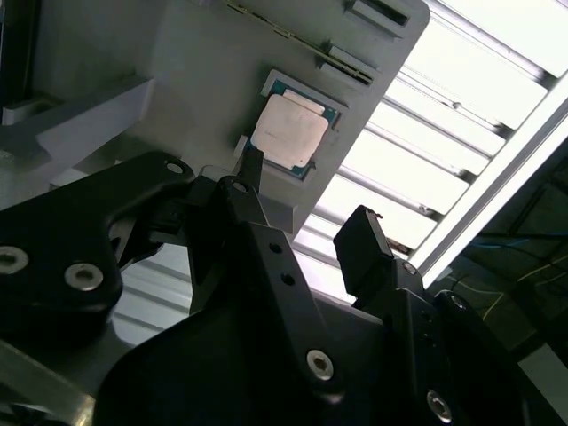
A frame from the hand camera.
Of the point at (364, 399) and the point at (327, 51), the one farther from the camera is the point at (327, 51).
In this photo, of the point at (163, 86) and the point at (188, 349), the more distant one is the point at (163, 86).
The point at (352, 320) sits 8.7 cm from the camera.
The depth of the point at (305, 287) is 7.9 cm.
The camera is separated from the point at (82, 131) by 16.3 cm.
The distance separating the point at (352, 320) and the point at (163, 86) is roughly 21.0 cm.
